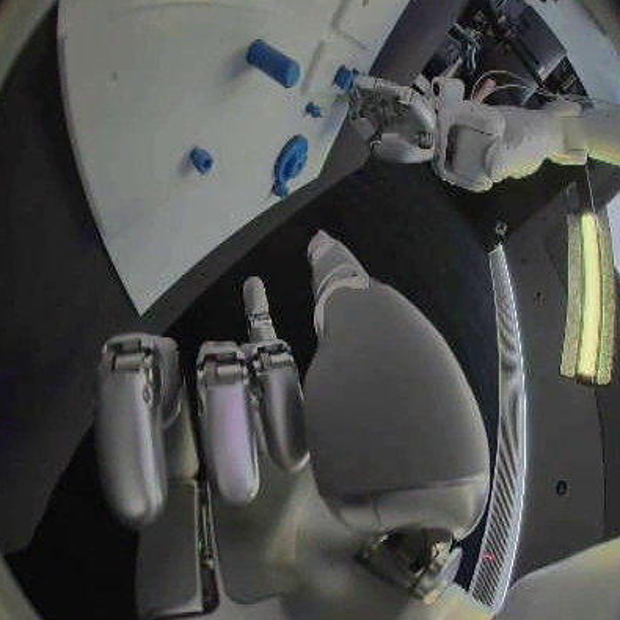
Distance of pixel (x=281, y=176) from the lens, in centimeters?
27.2 centimeters
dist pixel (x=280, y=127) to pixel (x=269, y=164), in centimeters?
4.4 centimeters
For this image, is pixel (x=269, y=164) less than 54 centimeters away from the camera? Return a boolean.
true
